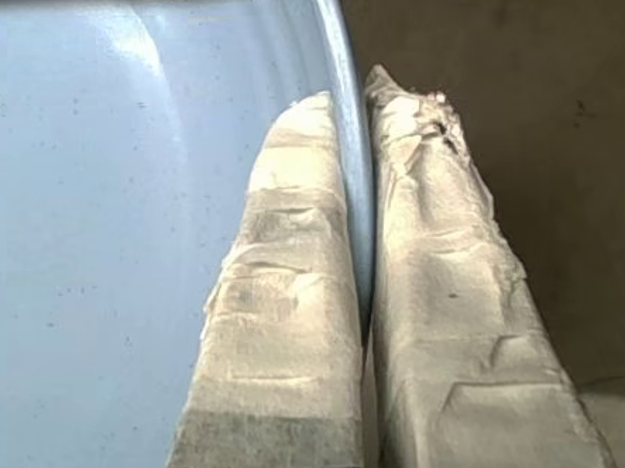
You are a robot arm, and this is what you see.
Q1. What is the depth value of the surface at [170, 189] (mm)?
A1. 163 mm

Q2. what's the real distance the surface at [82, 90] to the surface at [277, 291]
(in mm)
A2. 87 mm

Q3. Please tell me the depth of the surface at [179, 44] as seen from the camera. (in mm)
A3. 158 mm

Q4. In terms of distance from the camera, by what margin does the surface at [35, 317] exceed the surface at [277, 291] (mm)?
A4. 77 mm

